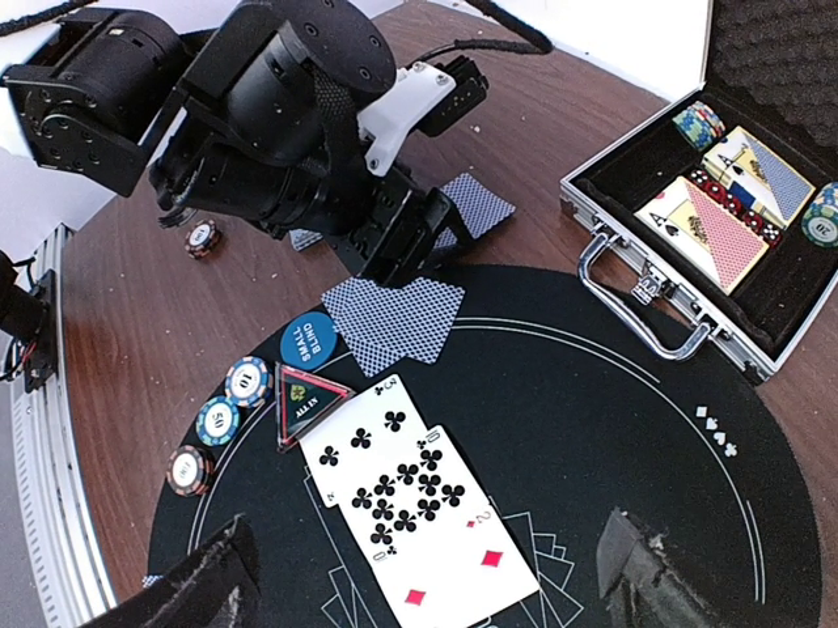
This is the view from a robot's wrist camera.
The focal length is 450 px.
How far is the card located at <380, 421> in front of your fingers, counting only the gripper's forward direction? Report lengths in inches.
6.8 in from the fingertips.
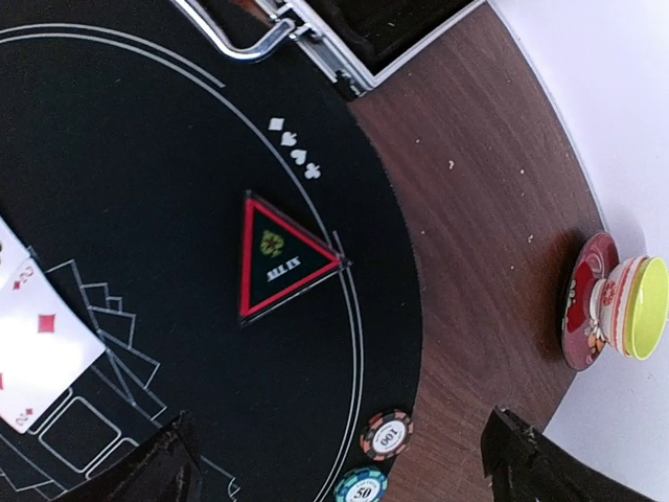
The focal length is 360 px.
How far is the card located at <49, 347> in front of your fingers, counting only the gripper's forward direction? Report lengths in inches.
1.6 in from the fingertips.
